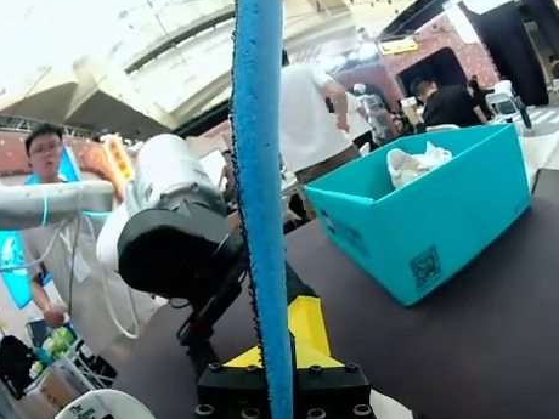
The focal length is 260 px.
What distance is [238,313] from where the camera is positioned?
48.4 centimetres

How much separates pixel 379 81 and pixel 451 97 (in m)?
4.477

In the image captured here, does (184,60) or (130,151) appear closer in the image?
(184,60)

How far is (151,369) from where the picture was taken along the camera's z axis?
41.5cm

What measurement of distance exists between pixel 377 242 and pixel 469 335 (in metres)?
0.149

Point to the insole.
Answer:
[261, 191]

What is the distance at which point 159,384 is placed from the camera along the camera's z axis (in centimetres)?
35.1

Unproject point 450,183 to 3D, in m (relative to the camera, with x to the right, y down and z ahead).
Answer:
(0.193, -0.036, 0.246)

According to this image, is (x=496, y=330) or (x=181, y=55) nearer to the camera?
(x=496, y=330)

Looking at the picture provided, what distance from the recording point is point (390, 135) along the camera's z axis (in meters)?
4.430

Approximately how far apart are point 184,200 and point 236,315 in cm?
33.5

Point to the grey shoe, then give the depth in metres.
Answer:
(404, 168), 0.465 metres

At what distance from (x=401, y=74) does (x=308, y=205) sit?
4617mm

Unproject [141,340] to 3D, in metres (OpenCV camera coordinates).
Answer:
(-0.411, 0.368, 0.599)

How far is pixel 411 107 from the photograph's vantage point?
4150 millimetres

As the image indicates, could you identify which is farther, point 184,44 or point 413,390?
point 184,44

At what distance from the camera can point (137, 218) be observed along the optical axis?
0.168m

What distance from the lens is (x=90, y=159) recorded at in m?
3.828

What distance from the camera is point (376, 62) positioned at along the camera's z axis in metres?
4.976
